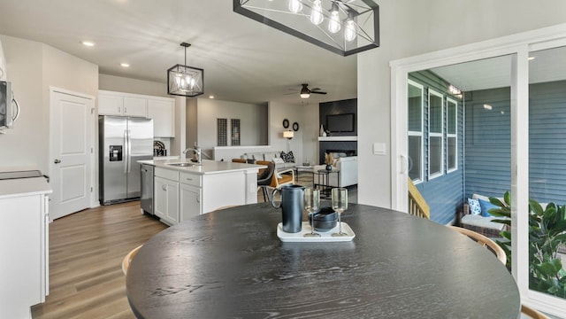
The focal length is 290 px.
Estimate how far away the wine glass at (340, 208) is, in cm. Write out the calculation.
Endpoints: (339, 187), (339, 236)
True size ~ 20.7 cm
Size in the image = 236 - 187 = 49 px
Distance = focal length * true size / size in the image = 290 * 20.7 / 49 = 122.5 cm
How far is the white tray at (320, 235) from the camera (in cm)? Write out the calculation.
Endpoints: (276, 232), (354, 232)
True size ~ 30.4 cm
Size in the image = 354 - 276 = 78 px
Distance = focal length * true size / size in the image = 290 * 30.4 / 78 = 113.0 cm
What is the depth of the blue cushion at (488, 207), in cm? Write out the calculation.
Endpoints: (480, 207), (497, 207)
True size ~ 14.5 cm
Size in the image = 497 - 480 = 17 px
Distance = focal length * true size / size in the image = 290 * 14.5 / 17 = 247.4 cm
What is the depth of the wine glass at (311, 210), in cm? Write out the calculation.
Endpoints: (311, 188), (311, 236)
True size ~ 20.4 cm
Size in the image = 236 - 188 = 48 px
Distance = focal length * true size / size in the image = 290 * 20.4 / 48 = 123.2 cm
